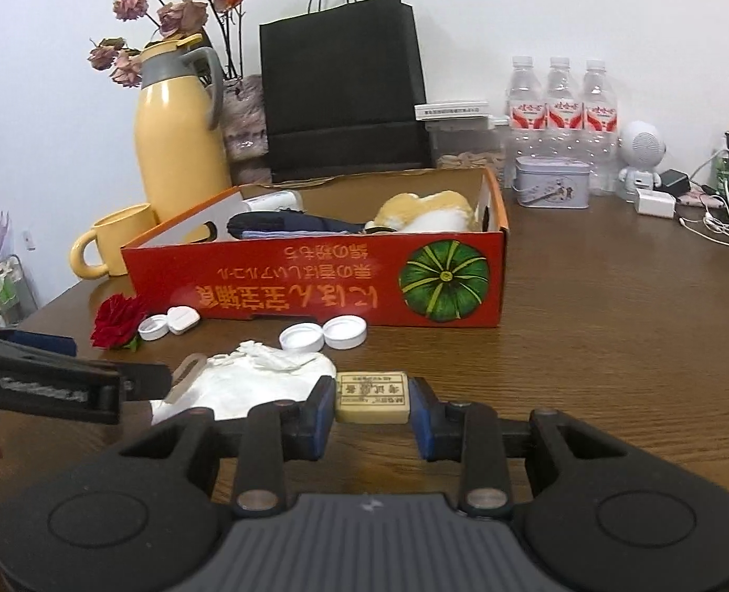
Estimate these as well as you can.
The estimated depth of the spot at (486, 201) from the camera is 365 mm.
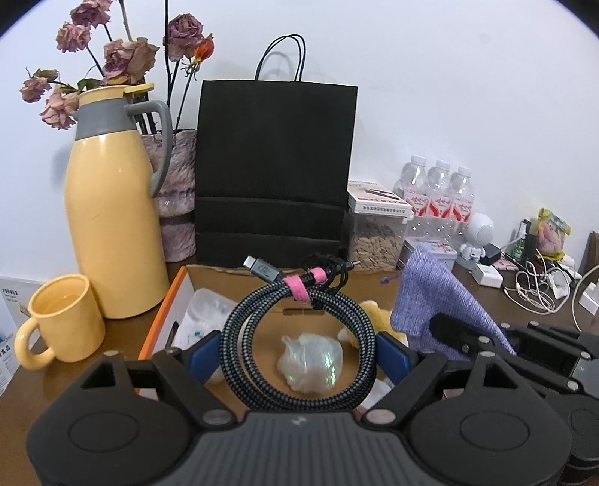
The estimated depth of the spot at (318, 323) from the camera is 374 mm.
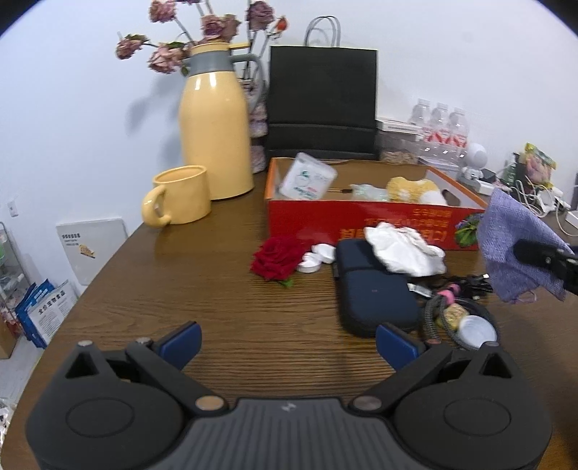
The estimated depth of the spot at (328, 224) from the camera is 317 mm.
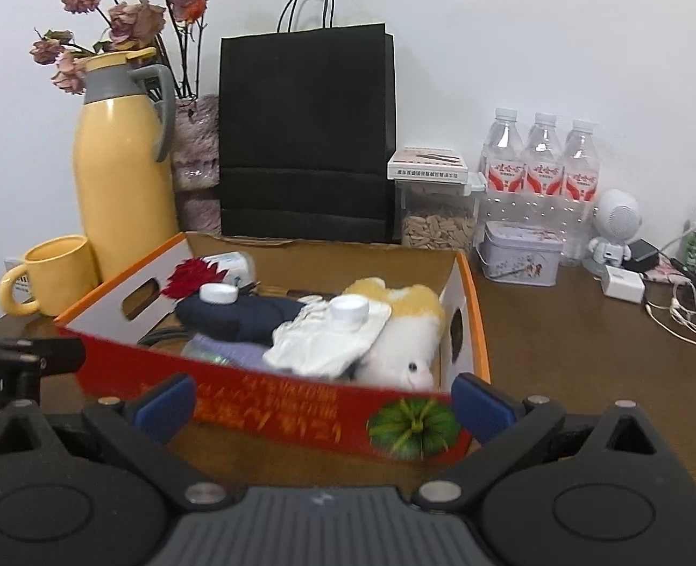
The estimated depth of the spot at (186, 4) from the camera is 399 mm.
